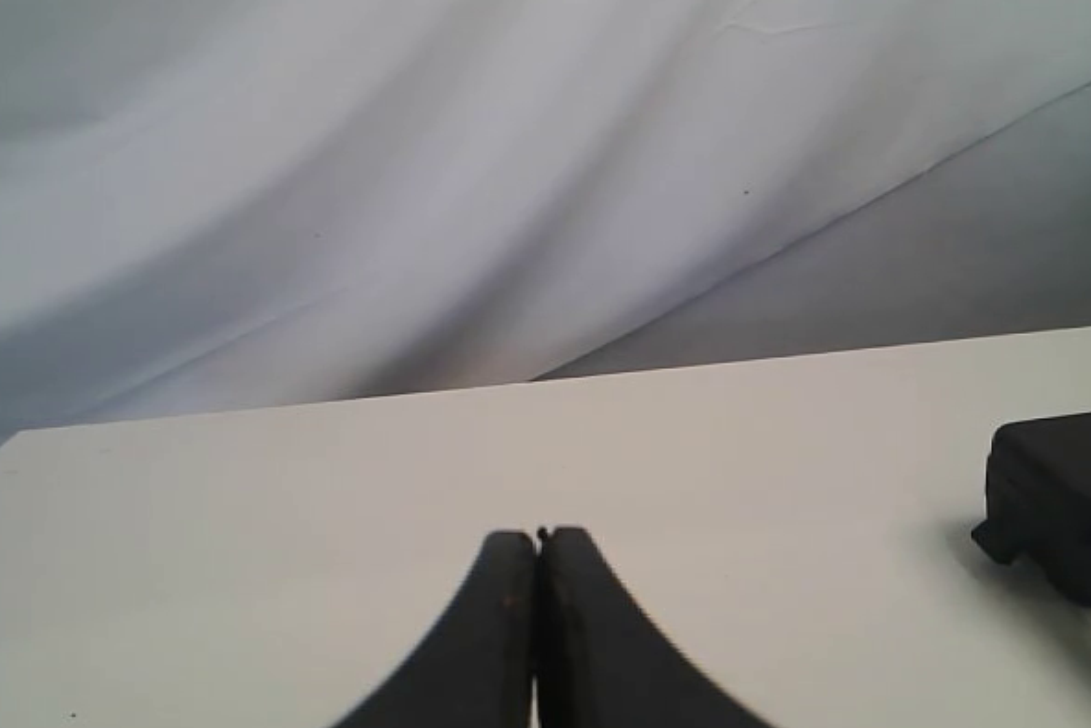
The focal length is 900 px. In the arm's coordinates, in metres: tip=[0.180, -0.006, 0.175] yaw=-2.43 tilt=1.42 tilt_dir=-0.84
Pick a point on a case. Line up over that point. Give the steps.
Case: pixel (1060, 496)
Going straight down, the gripper lands: below the picture
Offset right in the picture ≈ 0.213 m
Offset up in the picture ≈ 0.240 m
Picture right, in the arm's axes = (cos(yaw), sin(yaw)) = (cos(-2.43), sin(-2.43)) = (-0.757, -0.653)
Picture up, in the arm's axes = (-sin(yaw), cos(yaw)) = (0.653, -0.757)
Move = offset right * picture right + offset up * picture up = 0.213 * (-0.757, -0.653) + 0.240 * (0.653, -0.757) = (-0.005, -0.321) m
Goal = tip + move = (0.180, -0.006) + (-0.005, -0.321) = (0.175, -0.327) m
Distance to move = sqrt((-0.005)^2 + (-0.321)^2) = 0.321 m
Lined up before moving (within 0.02 m)? 0.321 >= 0.02, so no
